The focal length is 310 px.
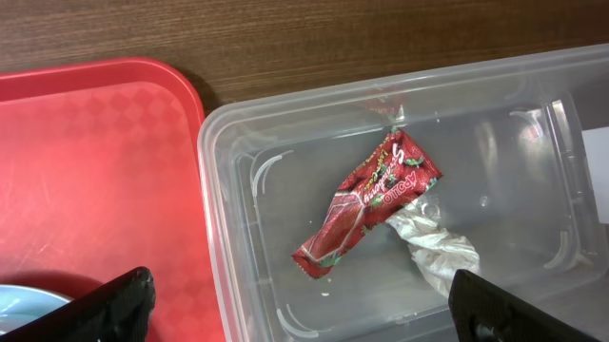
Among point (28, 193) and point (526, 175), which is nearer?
point (28, 193)

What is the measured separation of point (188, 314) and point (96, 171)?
12.8cm

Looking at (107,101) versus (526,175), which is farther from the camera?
(526,175)

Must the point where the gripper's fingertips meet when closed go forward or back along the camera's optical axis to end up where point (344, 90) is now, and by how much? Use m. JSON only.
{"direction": "forward", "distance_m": 0.067}

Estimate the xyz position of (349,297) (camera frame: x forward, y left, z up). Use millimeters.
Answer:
(251, -39, -105)

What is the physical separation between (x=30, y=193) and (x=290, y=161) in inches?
7.52

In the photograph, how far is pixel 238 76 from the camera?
0.830 feet

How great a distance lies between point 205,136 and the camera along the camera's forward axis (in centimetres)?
14.4

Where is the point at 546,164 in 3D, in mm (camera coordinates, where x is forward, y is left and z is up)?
(292, -234, 5)

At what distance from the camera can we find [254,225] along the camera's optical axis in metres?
0.243

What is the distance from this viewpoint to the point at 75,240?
223 mm

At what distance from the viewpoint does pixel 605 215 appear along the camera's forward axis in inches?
9.98

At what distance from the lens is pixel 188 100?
0.235m

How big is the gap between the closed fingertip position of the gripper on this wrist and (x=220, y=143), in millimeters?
85

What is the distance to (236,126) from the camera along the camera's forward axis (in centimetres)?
15.5

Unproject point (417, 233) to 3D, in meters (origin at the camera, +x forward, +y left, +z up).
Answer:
(0.241, -0.090, -0.050)

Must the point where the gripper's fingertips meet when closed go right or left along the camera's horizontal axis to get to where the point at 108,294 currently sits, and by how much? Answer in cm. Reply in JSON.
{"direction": "left", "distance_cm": 4.6}

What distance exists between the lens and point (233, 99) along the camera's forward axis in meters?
0.251

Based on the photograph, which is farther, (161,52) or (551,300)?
(551,300)

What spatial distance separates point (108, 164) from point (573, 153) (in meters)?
0.410

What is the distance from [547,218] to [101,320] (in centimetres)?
35.3

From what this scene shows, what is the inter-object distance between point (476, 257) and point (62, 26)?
366 millimetres

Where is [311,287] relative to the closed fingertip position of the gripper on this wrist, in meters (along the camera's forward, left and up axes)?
(0.152, -0.008, -0.059)

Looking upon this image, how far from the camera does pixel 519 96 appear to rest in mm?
272

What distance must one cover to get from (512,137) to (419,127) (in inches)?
3.74
